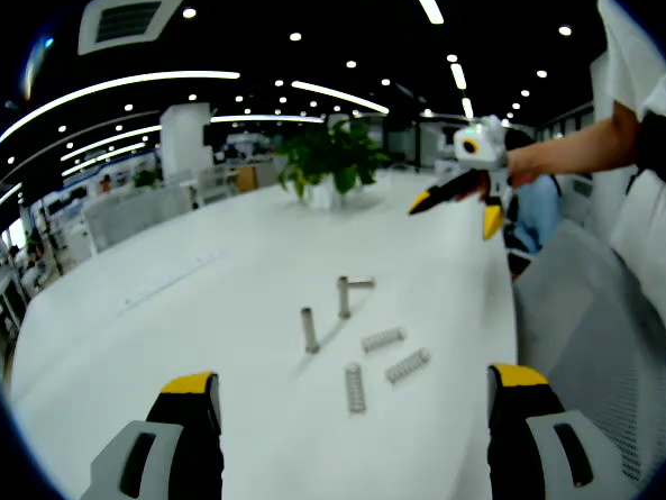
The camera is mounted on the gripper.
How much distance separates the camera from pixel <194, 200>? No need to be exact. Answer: About 267 cm
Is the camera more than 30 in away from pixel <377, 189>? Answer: Yes
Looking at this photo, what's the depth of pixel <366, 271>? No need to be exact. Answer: About 41 cm
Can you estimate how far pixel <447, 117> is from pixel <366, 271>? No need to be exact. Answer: About 604 cm
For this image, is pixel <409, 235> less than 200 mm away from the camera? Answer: No
